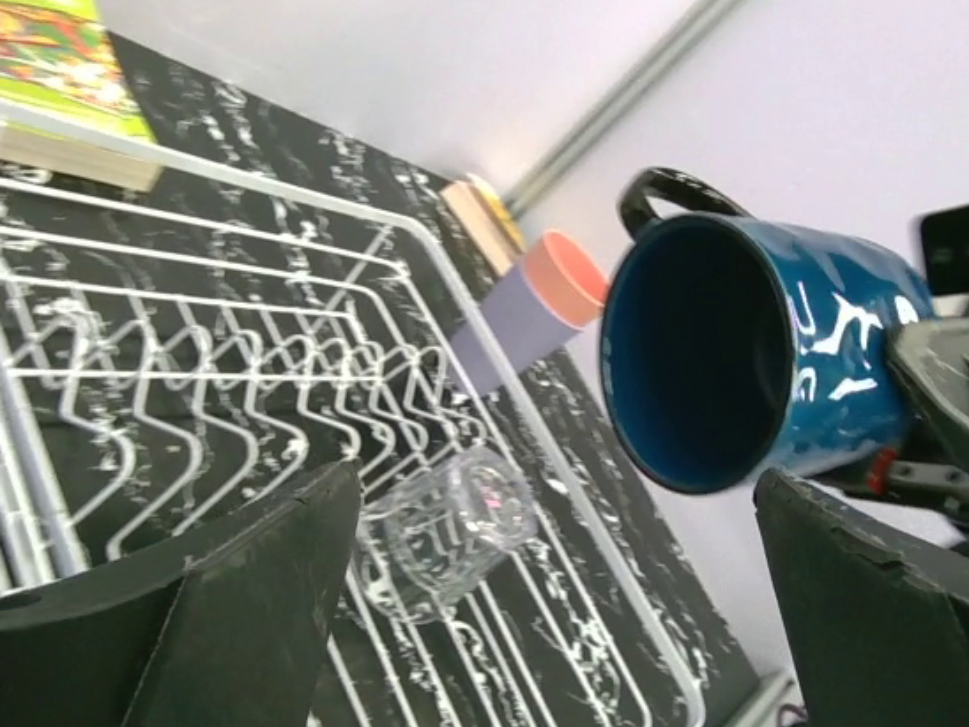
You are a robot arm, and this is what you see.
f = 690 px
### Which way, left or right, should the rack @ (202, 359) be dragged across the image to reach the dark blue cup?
right

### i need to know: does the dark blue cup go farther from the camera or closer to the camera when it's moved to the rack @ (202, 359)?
farther

